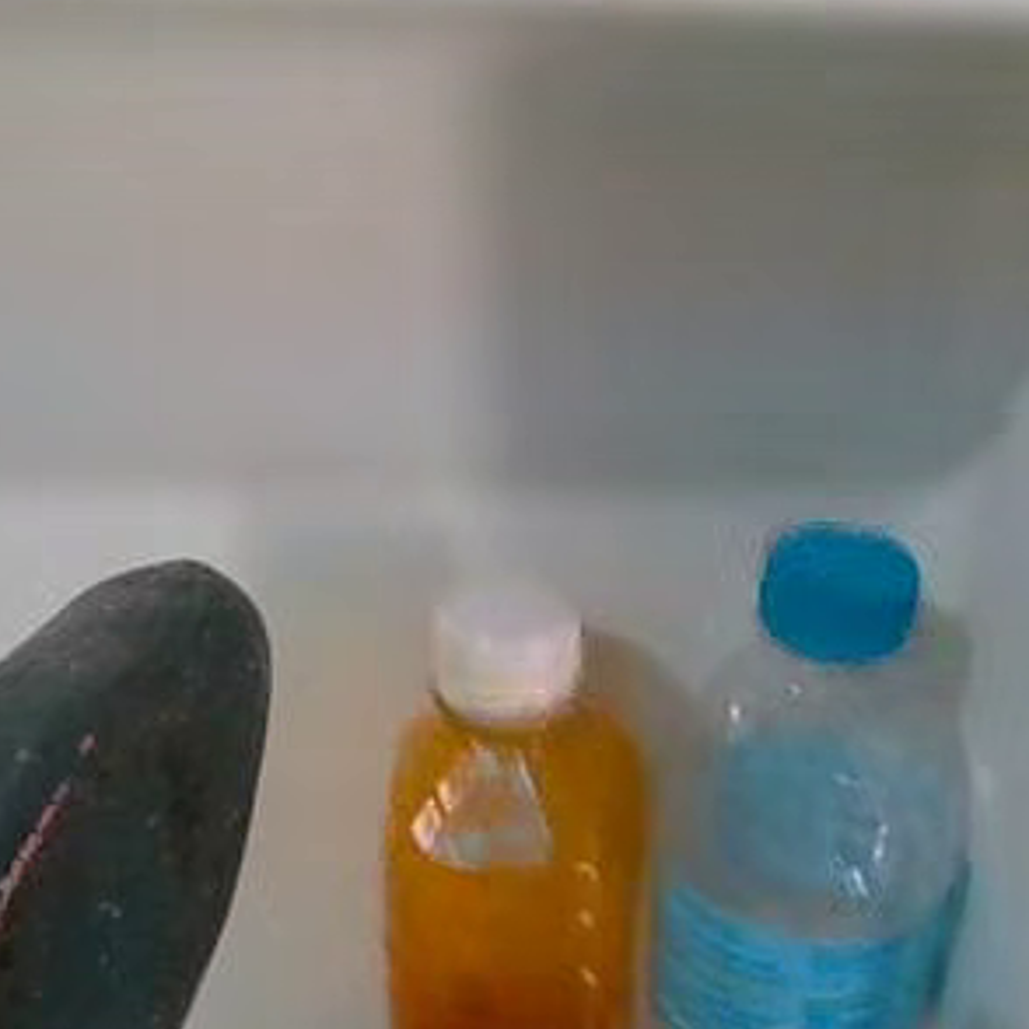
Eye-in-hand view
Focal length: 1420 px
Carrying the white cap at [505, 635] to the blue cap at [838, 596] means a horizontal move to the right in the frame.
Toward the blue cap at [838, 596], the orange juice bottle at [519, 806] needs a camera-frame move of 6.1 cm to the right, 4.4 cm up and 3.0 cm back.
The vertical direction in the picture that takes the orange juice bottle to the white cap at [505, 635] is up.
